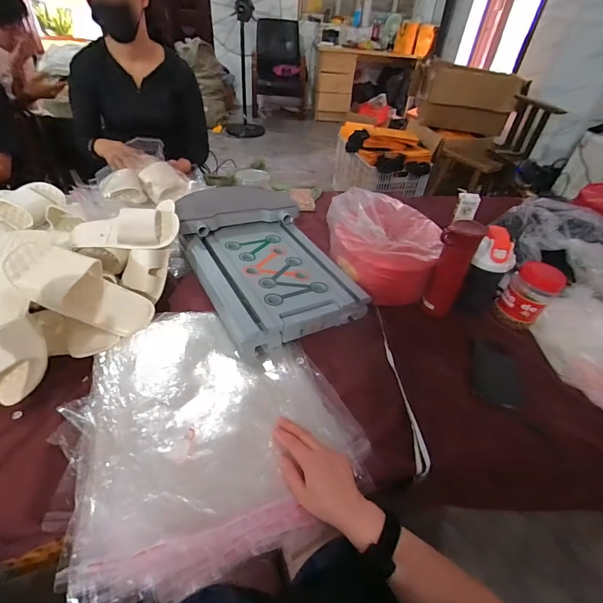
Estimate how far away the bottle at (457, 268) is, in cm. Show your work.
Edge pixels: (471, 220), (428, 314)
Actual size ≈ 22.3 cm
Size in the image = √((471 − 428)² + (314 − 220)²) = 103 px
Focal length ≈ 340 px
Depth = focal length × actual size / size in the image = 340 × 22.3 / 103 = 73.6 cm
